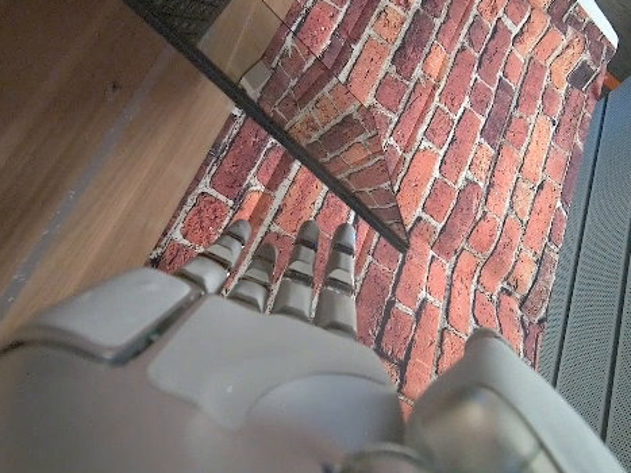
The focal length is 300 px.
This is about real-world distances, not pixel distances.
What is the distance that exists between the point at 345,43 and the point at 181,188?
474mm

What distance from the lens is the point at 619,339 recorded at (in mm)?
1181

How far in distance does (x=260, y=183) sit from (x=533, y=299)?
2.301ft

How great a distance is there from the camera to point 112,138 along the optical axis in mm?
257

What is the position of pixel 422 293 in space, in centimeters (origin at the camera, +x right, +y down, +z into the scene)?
(22.5, 11.3, 63.2)

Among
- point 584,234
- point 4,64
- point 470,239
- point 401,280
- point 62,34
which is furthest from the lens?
point 584,234

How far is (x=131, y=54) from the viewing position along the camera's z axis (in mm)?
234

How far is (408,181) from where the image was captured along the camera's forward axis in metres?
0.67

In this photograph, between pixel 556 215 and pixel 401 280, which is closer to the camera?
pixel 401 280

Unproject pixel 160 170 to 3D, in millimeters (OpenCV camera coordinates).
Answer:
(-195, -75, 377)

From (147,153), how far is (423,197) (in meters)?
0.55

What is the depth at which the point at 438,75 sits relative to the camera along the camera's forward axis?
2.404ft

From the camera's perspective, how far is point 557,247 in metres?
0.77

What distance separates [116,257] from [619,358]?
167.4cm

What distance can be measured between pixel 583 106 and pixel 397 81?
0.62 m

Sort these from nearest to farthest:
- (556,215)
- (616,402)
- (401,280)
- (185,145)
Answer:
(185,145) < (401,280) < (556,215) < (616,402)

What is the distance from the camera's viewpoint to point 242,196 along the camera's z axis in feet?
1.84

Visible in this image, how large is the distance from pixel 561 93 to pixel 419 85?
486mm

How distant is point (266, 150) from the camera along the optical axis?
1.930 ft

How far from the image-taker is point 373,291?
597mm

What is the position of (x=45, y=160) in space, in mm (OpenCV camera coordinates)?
(-179, -47, 199)

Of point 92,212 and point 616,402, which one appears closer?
point 92,212

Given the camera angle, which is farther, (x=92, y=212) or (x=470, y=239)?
(x=470, y=239)
